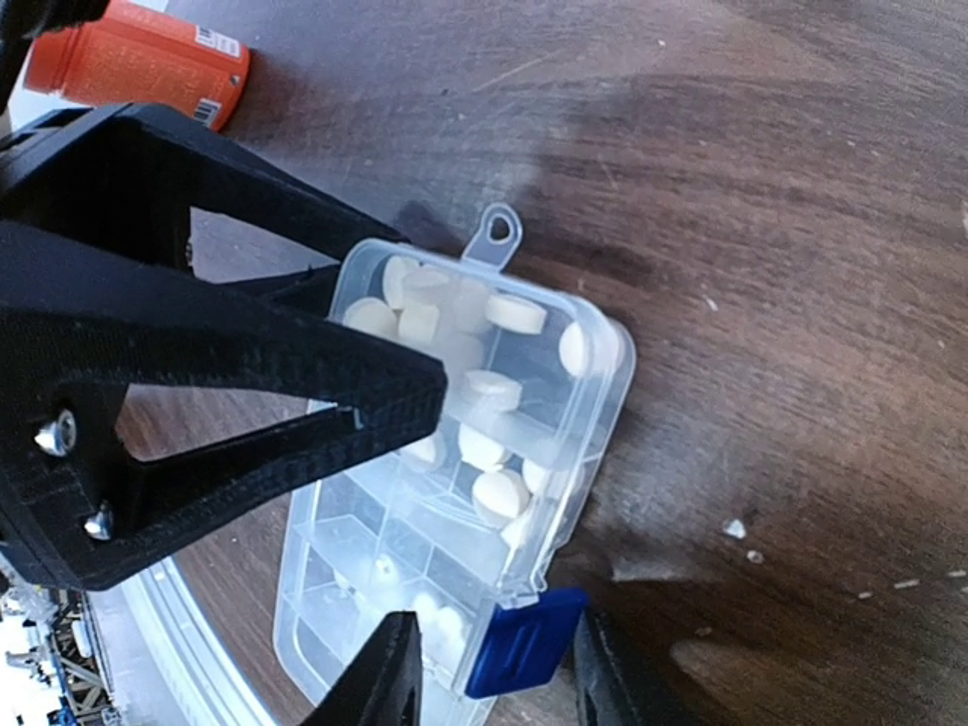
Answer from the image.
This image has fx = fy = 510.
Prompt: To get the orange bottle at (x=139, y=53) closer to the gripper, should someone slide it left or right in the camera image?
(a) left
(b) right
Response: b

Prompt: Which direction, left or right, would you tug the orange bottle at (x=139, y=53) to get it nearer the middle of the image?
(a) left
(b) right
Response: b

